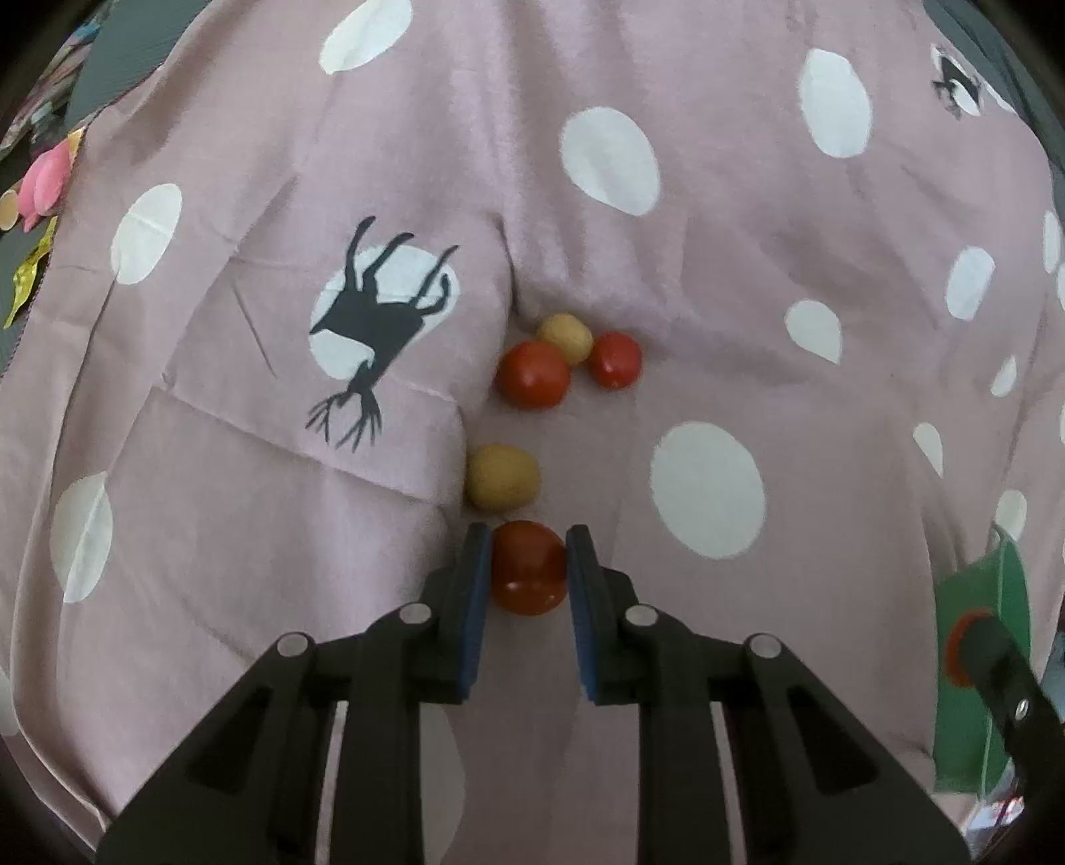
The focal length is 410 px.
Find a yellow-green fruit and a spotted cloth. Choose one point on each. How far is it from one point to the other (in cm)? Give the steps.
Yellow-green fruit: at (500, 472), depth ~ 13.9 cm
Spotted cloth: at (797, 196), depth ~ 18.6 cm
Difference in the image plane ~ 24.3 cm
Depth difference = 18.6 - 13.9 = 4.7 cm
Distance = sqrt(difference in the image plane**2 + depth difference**2) = sqrt(24.3**2 + 4.7**2) = 24.8 cm
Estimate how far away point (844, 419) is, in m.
0.207
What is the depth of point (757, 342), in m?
0.200
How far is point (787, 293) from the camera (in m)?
0.239
